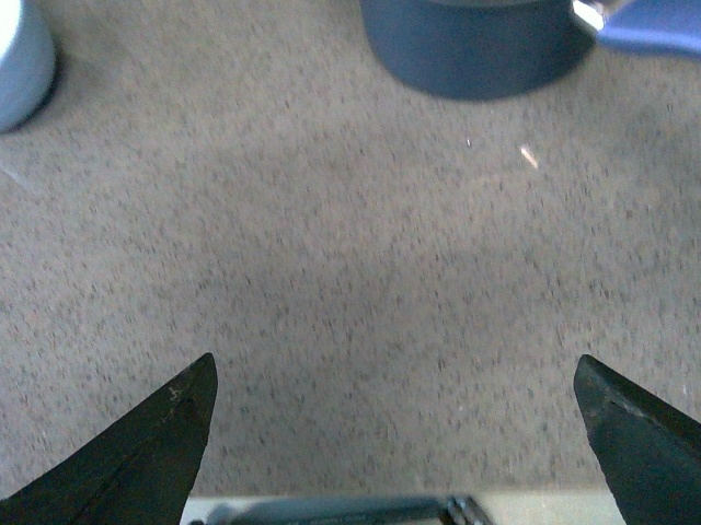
**pointing line of jaws within 4.2 cm of the dark blue saucepan seen at 483,49
Return a boolean.**
False

**If we only count the gripper's forward direction, how far is the dark blue saucepan seen at 483,49 from the fingertips? In centimeters, please.**
18.2

